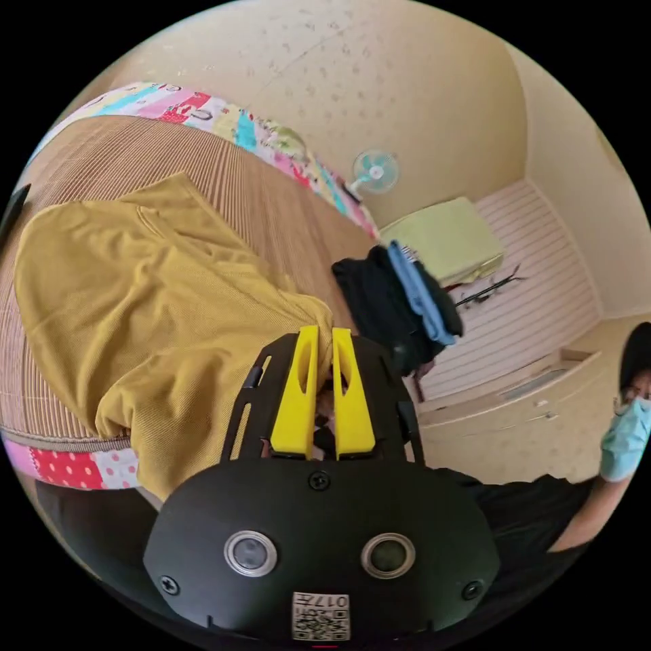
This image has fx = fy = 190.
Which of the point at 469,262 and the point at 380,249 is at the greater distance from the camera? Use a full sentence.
From the camera's viewpoint, the farther of the point at 469,262 and the point at 380,249 is the point at 469,262.
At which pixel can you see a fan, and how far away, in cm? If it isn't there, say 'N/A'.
374,171, 98.5 centimeters
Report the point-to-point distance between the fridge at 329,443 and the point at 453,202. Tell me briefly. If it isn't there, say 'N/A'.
N/A
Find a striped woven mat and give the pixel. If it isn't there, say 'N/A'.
271,196
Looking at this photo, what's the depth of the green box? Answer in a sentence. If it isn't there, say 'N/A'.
The distance between the camera and the green box comes out to 164.2 centimeters.
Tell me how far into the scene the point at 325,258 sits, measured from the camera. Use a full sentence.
The point at 325,258 lies at roughly 52.3 centimeters from the camera.
